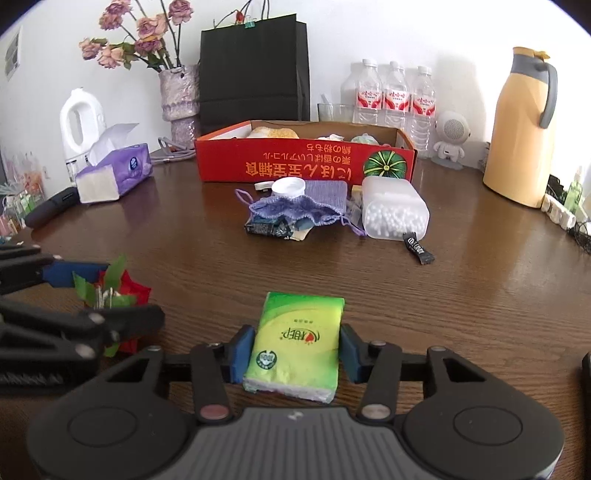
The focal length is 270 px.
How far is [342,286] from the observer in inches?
8.44

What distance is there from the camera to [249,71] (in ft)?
1.62

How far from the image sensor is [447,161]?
1.740 feet

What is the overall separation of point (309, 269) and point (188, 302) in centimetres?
10.3

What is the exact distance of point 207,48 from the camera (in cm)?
47.4

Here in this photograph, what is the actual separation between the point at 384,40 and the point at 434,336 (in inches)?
25.61

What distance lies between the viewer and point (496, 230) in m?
0.29

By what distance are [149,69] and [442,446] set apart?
101.0 cm

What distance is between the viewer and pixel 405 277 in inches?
8.72

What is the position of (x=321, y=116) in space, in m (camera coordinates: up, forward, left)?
(0.355, 0.582, -0.057)

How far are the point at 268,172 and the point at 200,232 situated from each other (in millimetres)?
153

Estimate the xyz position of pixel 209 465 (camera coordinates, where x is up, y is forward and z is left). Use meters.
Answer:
(-0.037, 0.039, 0.016)

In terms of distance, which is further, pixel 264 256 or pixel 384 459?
pixel 264 256

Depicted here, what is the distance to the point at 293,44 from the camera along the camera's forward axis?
0.43 m

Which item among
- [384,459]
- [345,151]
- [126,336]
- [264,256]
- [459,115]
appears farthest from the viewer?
[459,115]

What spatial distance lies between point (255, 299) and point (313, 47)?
25.11 inches

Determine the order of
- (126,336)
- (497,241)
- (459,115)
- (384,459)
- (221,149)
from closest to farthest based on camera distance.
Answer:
(384,459), (126,336), (497,241), (221,149), (459,115)

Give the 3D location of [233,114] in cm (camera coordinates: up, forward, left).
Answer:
(35.4, 56.1, 14.8)

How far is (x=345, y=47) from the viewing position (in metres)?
0.49

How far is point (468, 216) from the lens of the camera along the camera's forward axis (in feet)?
1.06

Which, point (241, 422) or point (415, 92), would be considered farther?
point (415, 92)

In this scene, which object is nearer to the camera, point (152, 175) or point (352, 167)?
point (352, 167)

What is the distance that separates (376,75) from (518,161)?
35.7cm
